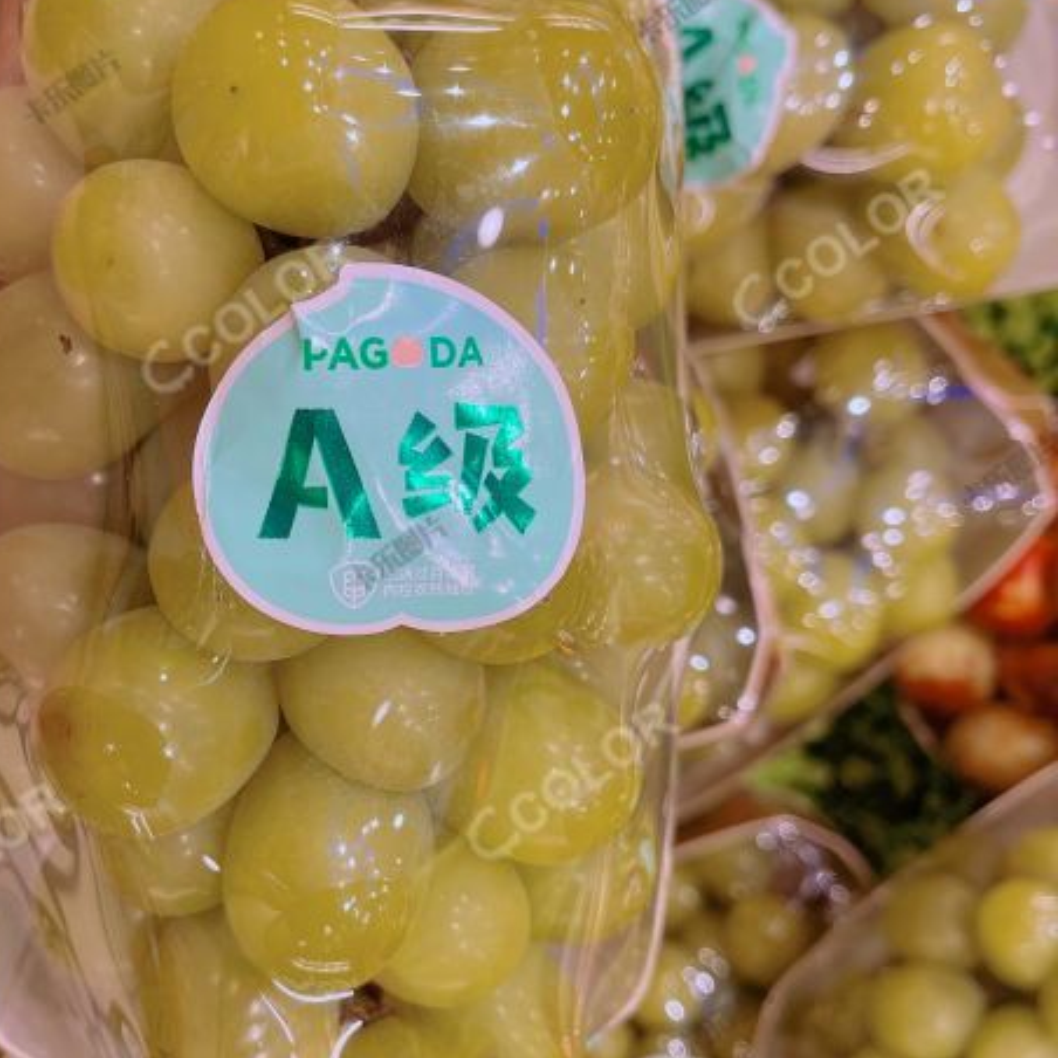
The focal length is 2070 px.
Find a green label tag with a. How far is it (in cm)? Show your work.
Pixel: (389, 459)
Edges: (193, 478), (576, 445)
Size in the image = √((576 - 193)² + (478 - 445)²) = 384 px
True size ≈ 4.8 cm
Distance from the camera = focal length · true size / size in the image = 2070 · 4.8 / 384 = 25.9 cm
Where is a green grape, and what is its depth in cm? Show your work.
Pixel: (296, 108)
Edges: (225, 1), (371, 225)
Size in the image = √((371 - 225)² + (225 - 1)²) = 267 px
True size ≈ 3.2 cm
Distance from the camera = focal length · true size / size in the image = 2070 · 3.2 / 267 = 24.8 cm
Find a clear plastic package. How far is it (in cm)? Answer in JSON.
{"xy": [324, 488], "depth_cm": 25.6}
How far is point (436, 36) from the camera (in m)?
0.259
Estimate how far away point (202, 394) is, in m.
0.263
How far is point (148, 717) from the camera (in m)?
0.253
